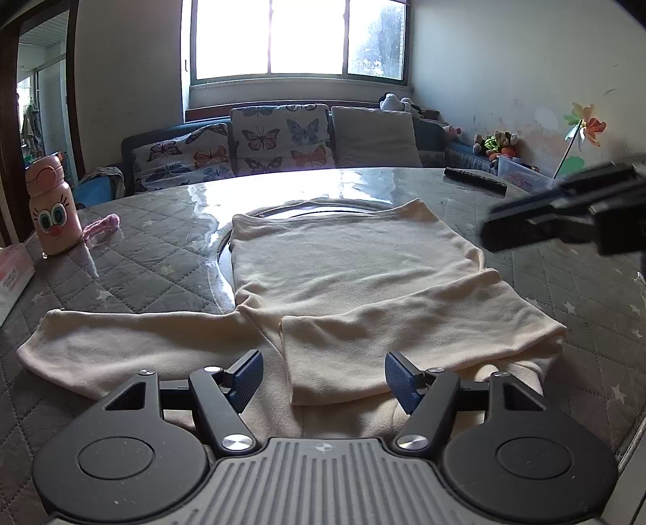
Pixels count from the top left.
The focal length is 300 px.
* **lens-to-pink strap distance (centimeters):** 37.7
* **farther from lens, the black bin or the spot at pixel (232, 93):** No black bin in this image.
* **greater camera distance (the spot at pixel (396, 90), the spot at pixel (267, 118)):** spot at pixel (396, 90)
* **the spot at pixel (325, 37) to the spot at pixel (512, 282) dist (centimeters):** 291.5
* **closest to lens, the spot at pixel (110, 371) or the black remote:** spot at pixel (110, 371)
